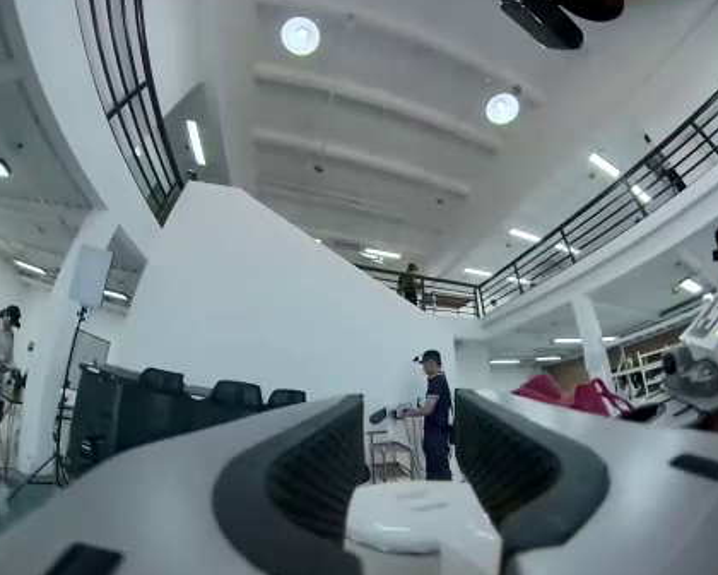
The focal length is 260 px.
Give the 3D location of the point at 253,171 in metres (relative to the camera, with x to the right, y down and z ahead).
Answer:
(-2.852, -2.966, 6.388)

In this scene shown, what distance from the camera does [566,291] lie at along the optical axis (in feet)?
11.468

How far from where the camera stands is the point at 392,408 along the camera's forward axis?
307.7 centimetres

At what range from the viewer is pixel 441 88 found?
4.246 m

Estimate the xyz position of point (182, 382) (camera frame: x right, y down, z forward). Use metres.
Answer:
(-1.360, 0.726, 1.810)

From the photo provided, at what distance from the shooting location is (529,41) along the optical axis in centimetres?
289.4

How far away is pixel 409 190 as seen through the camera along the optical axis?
6768mm

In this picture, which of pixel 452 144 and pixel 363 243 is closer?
pixel 452 144

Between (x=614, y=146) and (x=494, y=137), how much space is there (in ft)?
9.814

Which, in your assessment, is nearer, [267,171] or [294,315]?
[294,315]

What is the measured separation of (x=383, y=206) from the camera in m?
7.363

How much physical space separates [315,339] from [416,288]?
11.698 ft

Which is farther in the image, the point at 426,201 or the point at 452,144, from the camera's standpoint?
the point at 426,201

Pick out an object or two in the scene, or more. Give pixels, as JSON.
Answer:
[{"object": "hall", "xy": [435, 416]}]

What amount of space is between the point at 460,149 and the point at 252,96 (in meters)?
4.974

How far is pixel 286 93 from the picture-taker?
4.702 metres

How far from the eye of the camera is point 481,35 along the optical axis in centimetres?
305.8

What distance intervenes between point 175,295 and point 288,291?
4.512 ft
